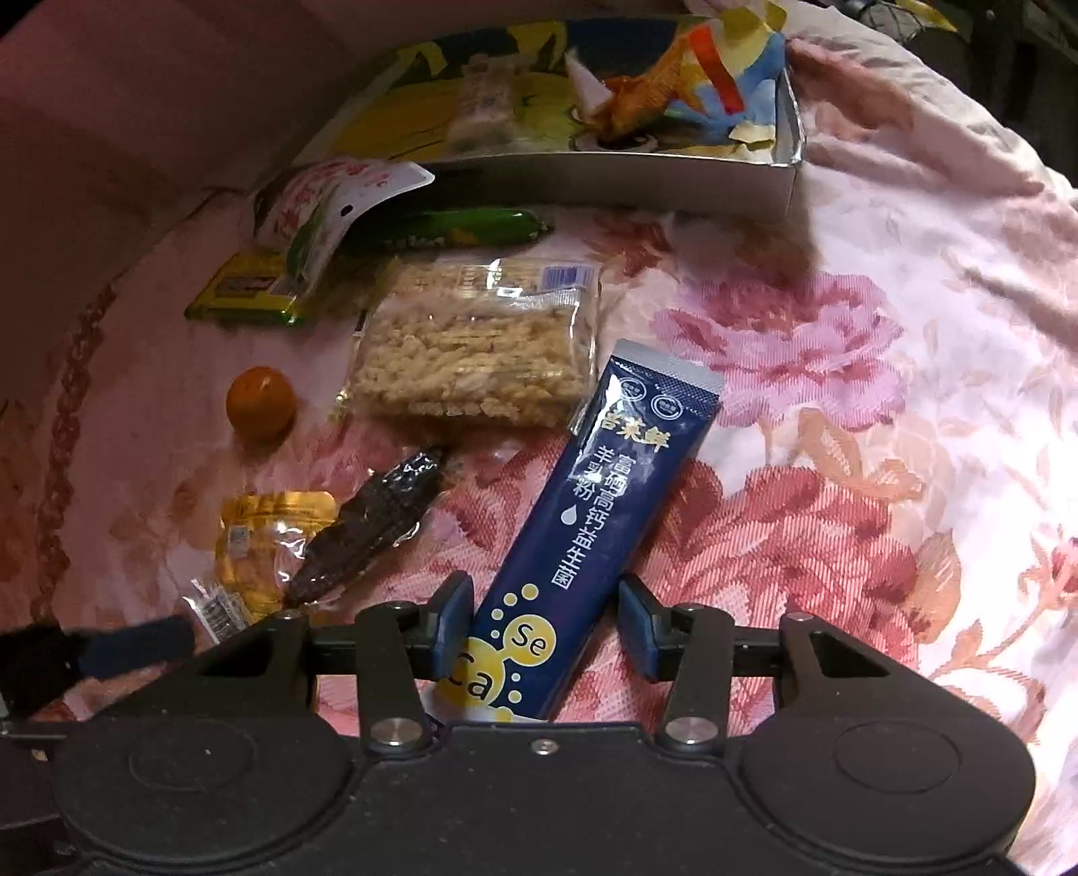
The real width of the long dark blue packet is roughly 0.031 meters.
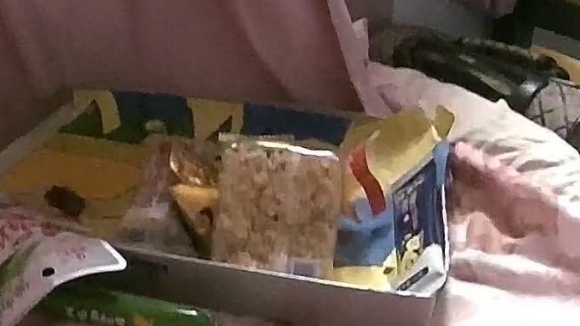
The real width of the puffed-grain bar is roughly 0.074 meters.
